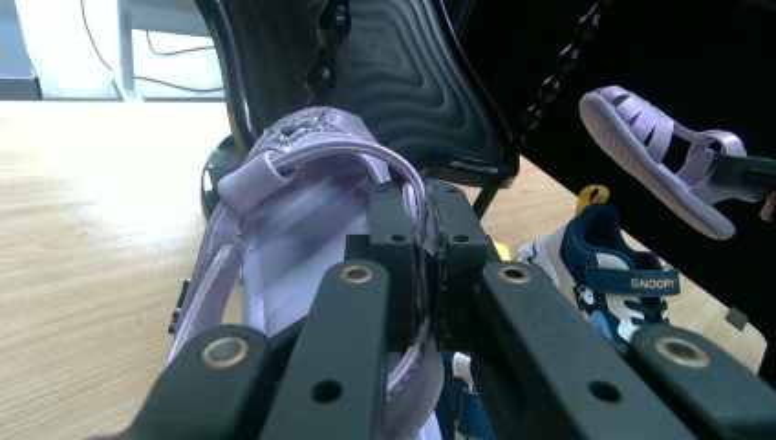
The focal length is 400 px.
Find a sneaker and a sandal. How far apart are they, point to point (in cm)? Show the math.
Sneaker: pixel (610, 277), depth: about 33.0 cm
Sandal: pixel (632, 129), depth: about 33.2 cm
Gap across the image: about 12.6 cm
Depth gap = 33.2 - 33.0 = 0.2 cm
Total distance = sqrt(gap across the image^2 + depth gap^2) = sqrt(12.6^2 + 0.2^2) = 12.6 cm
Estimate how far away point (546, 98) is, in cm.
35.6
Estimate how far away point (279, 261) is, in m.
0.13
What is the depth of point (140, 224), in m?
0.32
